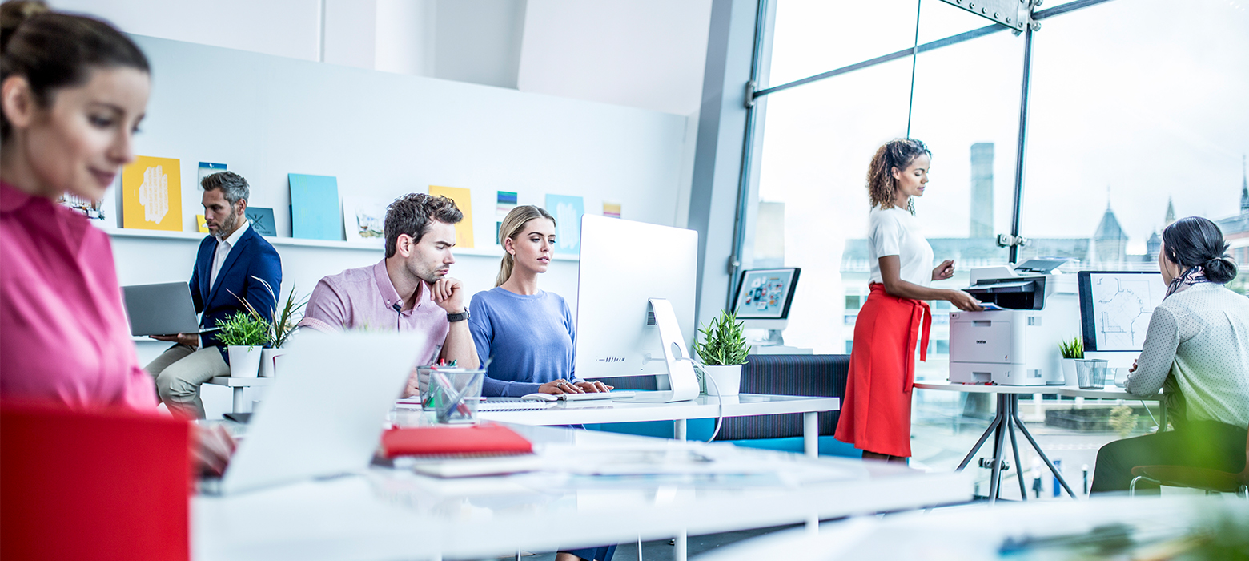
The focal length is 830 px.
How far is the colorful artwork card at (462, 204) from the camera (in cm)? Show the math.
Edge pixels: (452, 186), (456, 246)
Real span ≈ 37.4 cm
Span in pixels = √((456 - 452)² + (246 - 186)²) = 60 px
Distance = focal length × real span / span in pixels = 830 × 37.4 / 60 = 517.4 cm
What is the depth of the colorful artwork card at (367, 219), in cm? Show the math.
Edge pixels: (382, 197), (382, 248)
Real span ≈ 29.9 cm
Span in pixels = 248 - 197 = 51 px
Distance = focal length × real span / span in pixels = 830 × 29.9 / 51 = 486.6 cm
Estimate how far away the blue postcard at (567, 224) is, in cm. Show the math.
Edge pixels: (565, 195), (560, 253)
Real span ≈ 38.9 cm
Span in pixels = √((565 - 560)² + (253 - 195)²) = 58 px
Distance = focal length × real span / span in pixels = 830 × 38.9 / 58 = 556.7 cm
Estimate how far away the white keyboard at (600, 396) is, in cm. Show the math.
Edge pixels: (557, 398), (636, 394)
Real span ≈ 21.4 cm
Span in pixels = √((636 - 557)² + (398 - 394)²) = 79 px
Distance = focal length × real span / span in pixels = 830 × 21.4 / 79 = 224.8 cm
